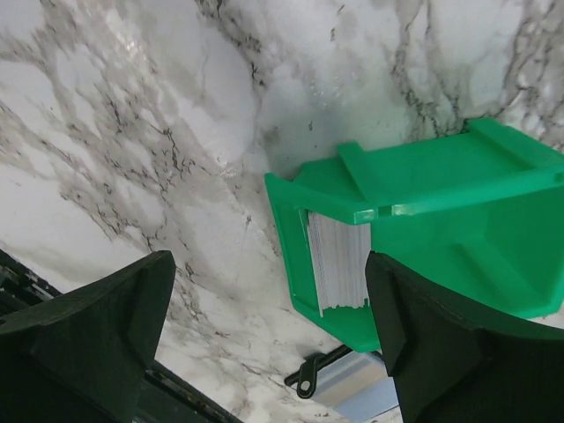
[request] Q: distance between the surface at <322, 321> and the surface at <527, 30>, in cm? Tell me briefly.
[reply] The Euclidean distance from the surface at <322, 321> to the surface at <527, 30> measures 22.4 centimetres.
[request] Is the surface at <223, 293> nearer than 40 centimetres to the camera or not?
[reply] Yes.
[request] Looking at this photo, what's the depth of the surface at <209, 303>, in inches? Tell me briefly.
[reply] The surface at <209, 303> appears at a camera distance of 12.0 inches.
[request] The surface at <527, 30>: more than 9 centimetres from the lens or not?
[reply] Yes.
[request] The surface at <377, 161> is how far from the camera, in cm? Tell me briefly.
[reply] Looking through the camera, the surface at <377, 161> is about 22.0 centimetres away.
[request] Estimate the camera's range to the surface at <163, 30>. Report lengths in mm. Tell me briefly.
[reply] Looking through the camera, the surface at <163, 30> is about 182 millimetres away.
